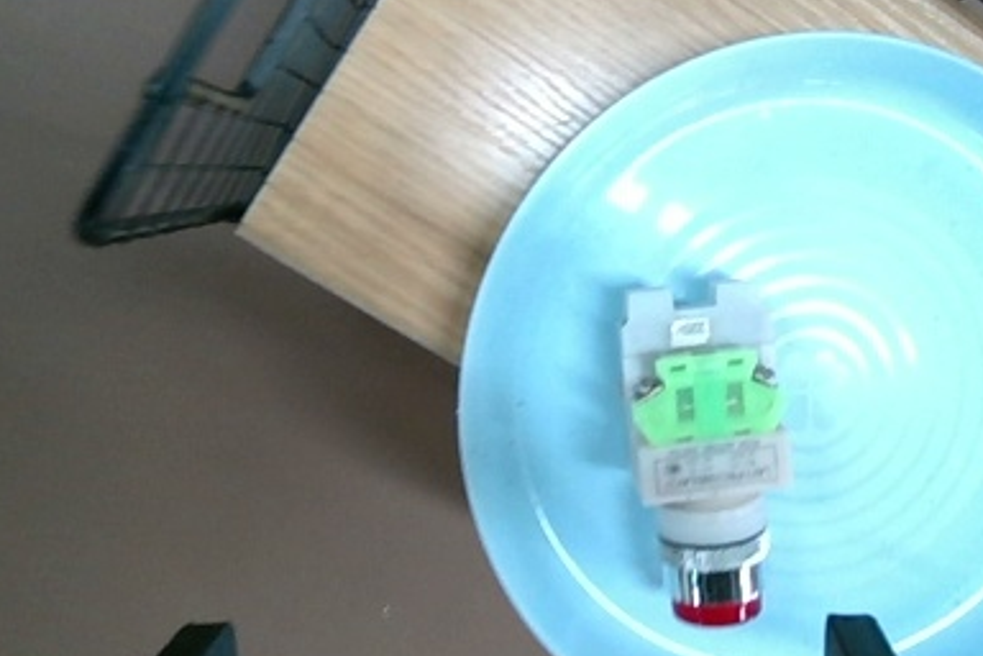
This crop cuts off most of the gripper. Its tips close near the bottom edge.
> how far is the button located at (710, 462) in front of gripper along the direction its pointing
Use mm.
73
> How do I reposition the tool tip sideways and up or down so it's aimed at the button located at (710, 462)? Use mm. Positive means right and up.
[+37, +9]
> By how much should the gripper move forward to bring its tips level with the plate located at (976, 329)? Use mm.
111
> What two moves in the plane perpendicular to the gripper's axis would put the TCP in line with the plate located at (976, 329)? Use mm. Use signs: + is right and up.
[+113, +35]
